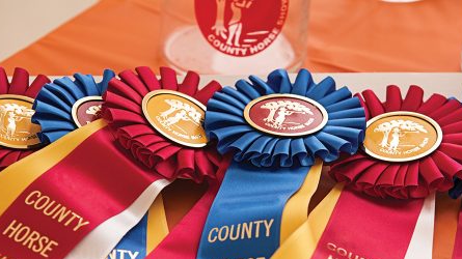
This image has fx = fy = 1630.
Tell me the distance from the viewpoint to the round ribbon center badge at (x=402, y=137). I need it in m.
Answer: 1.068 m.
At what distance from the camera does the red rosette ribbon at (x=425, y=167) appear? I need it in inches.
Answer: 41.0 in.
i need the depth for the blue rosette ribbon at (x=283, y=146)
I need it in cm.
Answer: 104.9 cm.
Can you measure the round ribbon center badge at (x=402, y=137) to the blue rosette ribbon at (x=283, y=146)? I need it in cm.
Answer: 8.1 cm.
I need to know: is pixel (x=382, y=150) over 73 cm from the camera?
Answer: Yes.
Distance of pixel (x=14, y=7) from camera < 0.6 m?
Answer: No.
